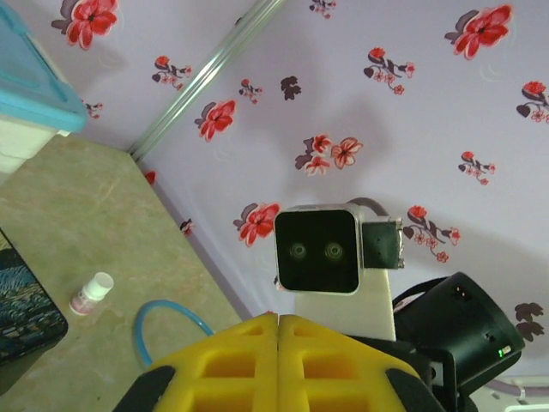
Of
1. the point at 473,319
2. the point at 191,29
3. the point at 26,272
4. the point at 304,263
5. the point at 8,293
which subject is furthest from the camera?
the point at 191,29

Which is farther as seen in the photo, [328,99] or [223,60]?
[223,60]

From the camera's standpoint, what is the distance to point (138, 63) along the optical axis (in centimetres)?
69.9

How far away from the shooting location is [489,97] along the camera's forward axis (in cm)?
62.2

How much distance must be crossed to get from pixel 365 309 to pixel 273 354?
106 mm

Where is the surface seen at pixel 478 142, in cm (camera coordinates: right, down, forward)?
(38.0, -11.7, 62.3)

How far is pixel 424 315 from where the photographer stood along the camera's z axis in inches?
8.37

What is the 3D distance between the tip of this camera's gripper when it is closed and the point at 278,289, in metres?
0.652

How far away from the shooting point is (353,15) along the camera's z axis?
2.369 ft

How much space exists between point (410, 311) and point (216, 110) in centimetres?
71.0

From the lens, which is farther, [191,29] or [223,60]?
[223,60]

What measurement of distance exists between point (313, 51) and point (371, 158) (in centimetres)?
27.8

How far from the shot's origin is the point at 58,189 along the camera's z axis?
538 millimetres

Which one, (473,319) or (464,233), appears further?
(464,233)

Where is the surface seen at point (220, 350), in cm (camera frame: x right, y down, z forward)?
(-1.1, 3.1, 7.1)

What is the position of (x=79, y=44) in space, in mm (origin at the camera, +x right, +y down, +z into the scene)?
(-348, -288, 595)

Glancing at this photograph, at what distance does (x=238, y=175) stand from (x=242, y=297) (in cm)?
27.8

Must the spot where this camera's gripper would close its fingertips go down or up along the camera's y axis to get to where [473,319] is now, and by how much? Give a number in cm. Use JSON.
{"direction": "down", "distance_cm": 3.8}

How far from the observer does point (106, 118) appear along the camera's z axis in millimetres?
750

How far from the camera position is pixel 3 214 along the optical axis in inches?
16.77

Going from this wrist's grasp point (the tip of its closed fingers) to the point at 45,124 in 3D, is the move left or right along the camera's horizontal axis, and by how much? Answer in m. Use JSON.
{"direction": "left", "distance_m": 0.227}

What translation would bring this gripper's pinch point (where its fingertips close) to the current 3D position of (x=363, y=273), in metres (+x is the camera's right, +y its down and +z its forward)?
(0.041, 0.002, 0.065)

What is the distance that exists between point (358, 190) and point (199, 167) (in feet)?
1.262

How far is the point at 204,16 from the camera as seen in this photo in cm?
71.7

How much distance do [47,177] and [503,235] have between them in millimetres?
786

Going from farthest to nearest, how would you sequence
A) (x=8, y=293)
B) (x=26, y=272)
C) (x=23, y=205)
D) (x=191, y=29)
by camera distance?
(x=191, y=29), (x=23, y=205), (x=26, y=272), (x=8, y=293)

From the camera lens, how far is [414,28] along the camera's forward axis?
0.677 meters
